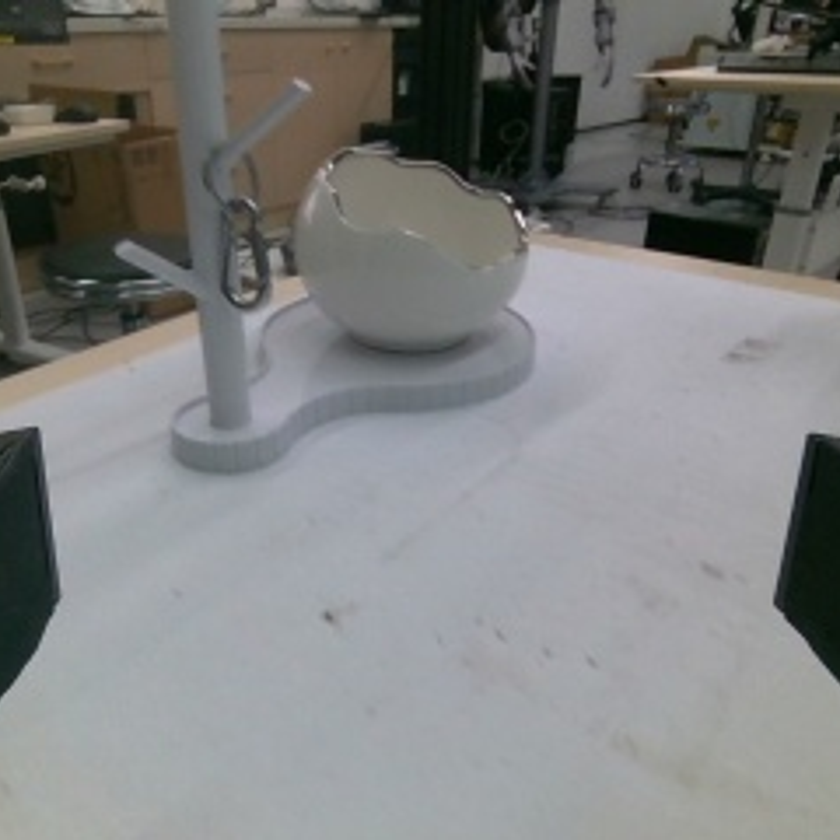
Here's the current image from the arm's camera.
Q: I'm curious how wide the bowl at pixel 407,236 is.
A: About 12 centimeters
